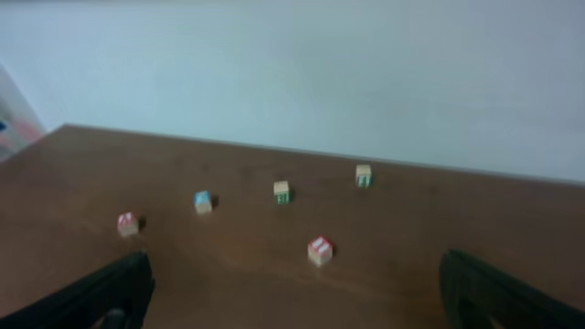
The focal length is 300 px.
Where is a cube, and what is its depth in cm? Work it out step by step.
Location: (320, 246)
Edge pixels: (310, 242), (328, 260)
Apparent size = √((328 − 310)² + (260 − 242)²) = 25 px
Physical size ≈ 4.4 cm
Distance = focal length × physical size / apparent size = 300 × 4.4 / 25 = 52.8 cm
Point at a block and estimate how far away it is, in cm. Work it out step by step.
Location: (281, 185)
Edge pixels: (281, 181), (281, 204)
Apparent size = 204 − 181 = 23 px
Physical size ≈ 4.7 cm
Distance = focal length × physical size / apparent size = 300 × 4.7 / 23 = 61.3 cm
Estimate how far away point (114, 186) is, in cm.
70.7
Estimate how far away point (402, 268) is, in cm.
48.7
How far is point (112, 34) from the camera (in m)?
0.771
